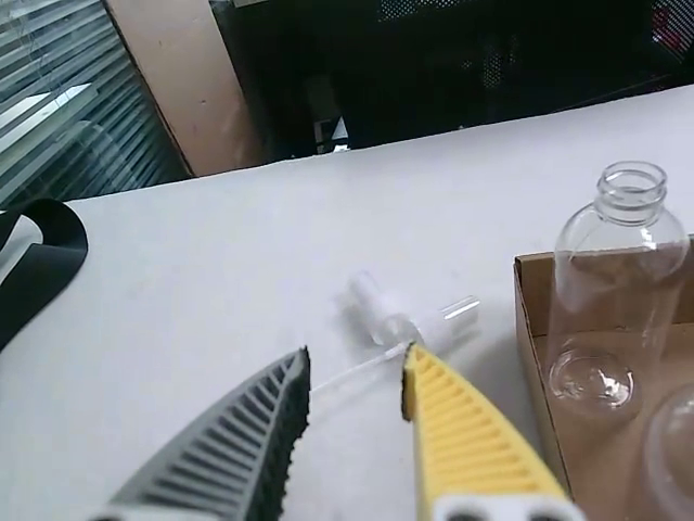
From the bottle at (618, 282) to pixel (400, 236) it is 7.8 inches.
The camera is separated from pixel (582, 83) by 22.3 inches.
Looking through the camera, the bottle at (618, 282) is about 6.6 inches away.
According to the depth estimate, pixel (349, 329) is 11.8 inches from the camera.
